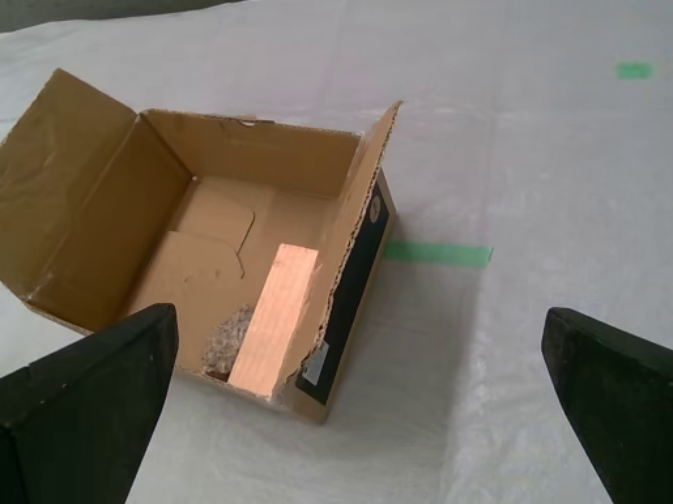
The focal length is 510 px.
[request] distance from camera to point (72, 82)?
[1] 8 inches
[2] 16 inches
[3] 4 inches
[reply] [2]
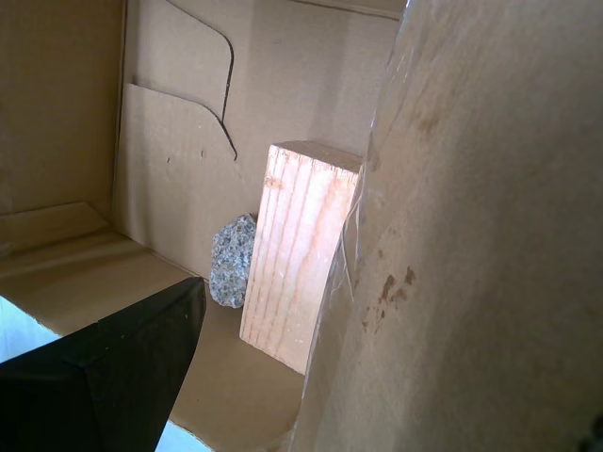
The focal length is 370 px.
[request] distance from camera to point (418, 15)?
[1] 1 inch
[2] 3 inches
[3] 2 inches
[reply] [2]
